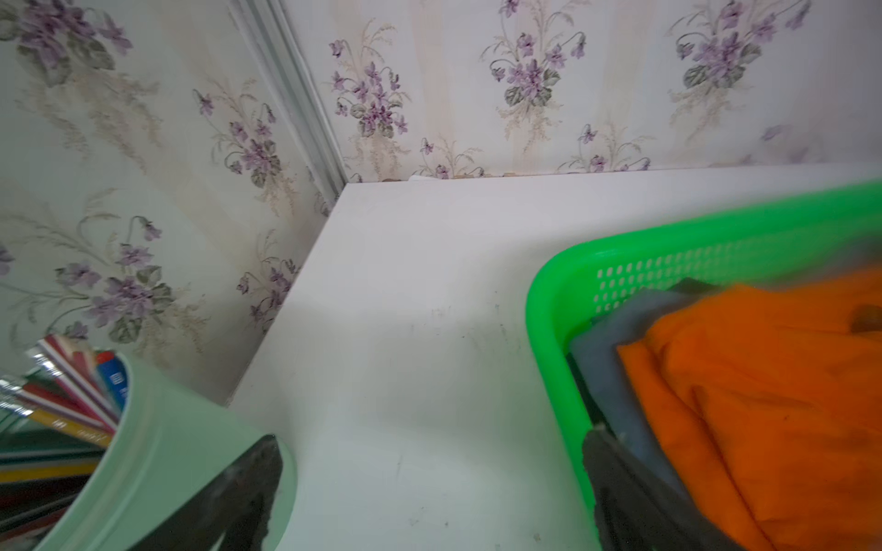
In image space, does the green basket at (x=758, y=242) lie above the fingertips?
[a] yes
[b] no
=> a
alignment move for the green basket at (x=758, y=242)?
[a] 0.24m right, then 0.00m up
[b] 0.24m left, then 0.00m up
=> a
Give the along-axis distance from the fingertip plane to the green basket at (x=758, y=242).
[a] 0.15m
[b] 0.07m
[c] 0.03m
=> a
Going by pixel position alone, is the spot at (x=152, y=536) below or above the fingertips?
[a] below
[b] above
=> a
